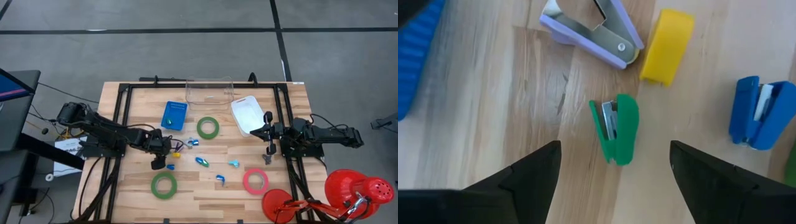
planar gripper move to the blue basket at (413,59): 116 millimetres to the left; 46 millimetres up
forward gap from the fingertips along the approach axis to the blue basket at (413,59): 21 millimetres
